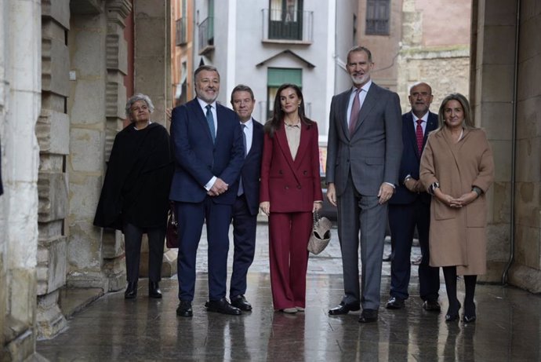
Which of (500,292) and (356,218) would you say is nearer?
(356,218)

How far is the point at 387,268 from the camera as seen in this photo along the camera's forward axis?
40.9 feet

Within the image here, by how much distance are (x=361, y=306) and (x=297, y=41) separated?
2648 cm

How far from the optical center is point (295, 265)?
7.82m

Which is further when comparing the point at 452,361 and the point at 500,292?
the point at 500,292

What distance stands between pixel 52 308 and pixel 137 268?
1.91 meters

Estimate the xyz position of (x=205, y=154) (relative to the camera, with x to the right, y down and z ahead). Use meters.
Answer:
(-0.54, -0.22, 7.59)

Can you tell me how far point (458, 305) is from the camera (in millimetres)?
7473

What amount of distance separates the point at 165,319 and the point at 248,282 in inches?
111

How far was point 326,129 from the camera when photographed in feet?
110

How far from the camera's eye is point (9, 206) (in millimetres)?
5395

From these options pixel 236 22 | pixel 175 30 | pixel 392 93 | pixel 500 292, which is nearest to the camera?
pixel 392 93

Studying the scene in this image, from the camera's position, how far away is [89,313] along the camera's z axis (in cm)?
755

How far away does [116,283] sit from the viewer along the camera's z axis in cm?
892

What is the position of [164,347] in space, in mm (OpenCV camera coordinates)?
(-723, 1131, 6141)

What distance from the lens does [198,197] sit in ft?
24.7

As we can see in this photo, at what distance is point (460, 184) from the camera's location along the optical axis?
7.43 meters

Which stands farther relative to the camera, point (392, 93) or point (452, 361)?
point (392, 93)

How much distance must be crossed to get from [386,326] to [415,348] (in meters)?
0.88

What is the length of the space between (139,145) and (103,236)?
0.97 metres

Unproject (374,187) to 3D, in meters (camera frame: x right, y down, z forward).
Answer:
(0.85, 0.05, 7.41)

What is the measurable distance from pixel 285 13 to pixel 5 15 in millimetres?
29264

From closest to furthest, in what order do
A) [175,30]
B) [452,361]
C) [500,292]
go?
[452,361] → [500,292] → [175,30]
